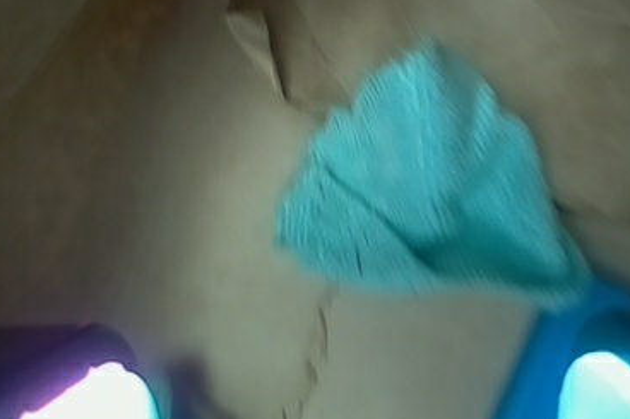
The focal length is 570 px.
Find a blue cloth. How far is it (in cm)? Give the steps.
Location: (420, 195)
Edge pixels: (333, 113), (502, 290)
Span in pixels = √((502 − 333)² + (290 − 113)²) = 245 px
Real span ≈ 6.9 cm
Distance from the camera = focal length × real span / span in pixels = 570 × 6.9 / 245 = 16.1 cm
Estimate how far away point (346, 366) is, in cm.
17.0
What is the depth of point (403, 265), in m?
0.154
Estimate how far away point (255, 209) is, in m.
0.181
